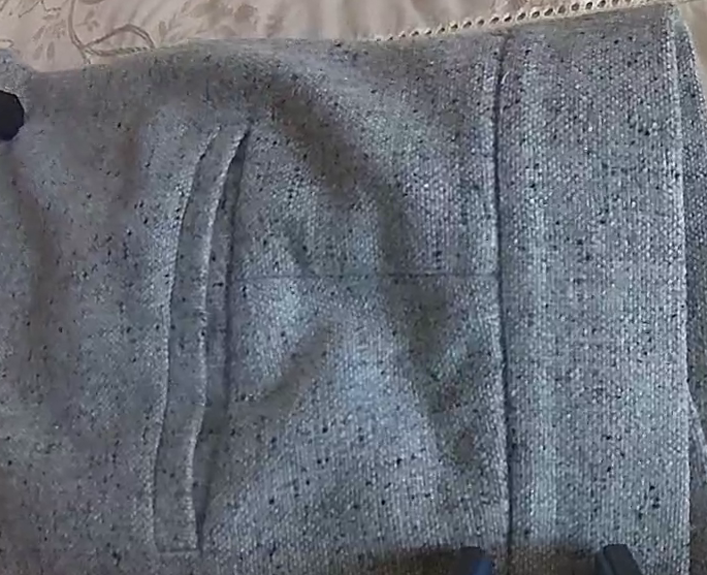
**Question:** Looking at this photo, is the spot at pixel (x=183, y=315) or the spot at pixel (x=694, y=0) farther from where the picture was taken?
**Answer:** The spot at pixel (x=694, y=0).

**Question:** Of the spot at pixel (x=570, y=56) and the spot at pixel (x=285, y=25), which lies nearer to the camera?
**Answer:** The spot at pixel (x=570, y=56).

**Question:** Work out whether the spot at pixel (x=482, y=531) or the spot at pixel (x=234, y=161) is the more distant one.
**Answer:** The spot at pixel (x=234, y=161).

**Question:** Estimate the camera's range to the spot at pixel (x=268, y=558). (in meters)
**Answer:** 0.160 meters.

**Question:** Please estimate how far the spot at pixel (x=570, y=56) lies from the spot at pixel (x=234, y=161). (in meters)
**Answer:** 0.096 meters.

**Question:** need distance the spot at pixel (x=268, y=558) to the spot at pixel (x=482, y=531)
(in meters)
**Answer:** 0.048 meters.

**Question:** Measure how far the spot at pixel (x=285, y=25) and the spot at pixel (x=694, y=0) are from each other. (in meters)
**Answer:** 0.152 meters.

